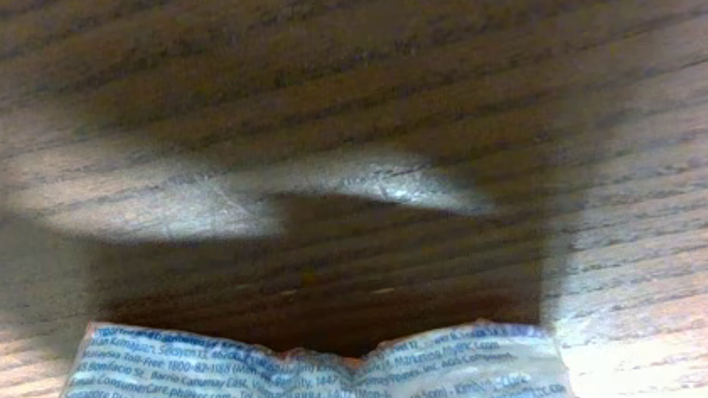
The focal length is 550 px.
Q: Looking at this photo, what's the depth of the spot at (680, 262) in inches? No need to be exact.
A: 3 inches
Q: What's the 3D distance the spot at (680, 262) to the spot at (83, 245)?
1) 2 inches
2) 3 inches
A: 2
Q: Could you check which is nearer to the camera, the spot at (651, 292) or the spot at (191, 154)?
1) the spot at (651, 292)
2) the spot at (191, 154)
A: 2
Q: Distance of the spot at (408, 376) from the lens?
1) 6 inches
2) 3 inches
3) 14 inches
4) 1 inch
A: 2
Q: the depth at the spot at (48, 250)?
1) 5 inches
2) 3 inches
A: 2
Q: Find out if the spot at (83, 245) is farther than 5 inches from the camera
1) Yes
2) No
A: 2
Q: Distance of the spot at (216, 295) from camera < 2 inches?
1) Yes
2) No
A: 2
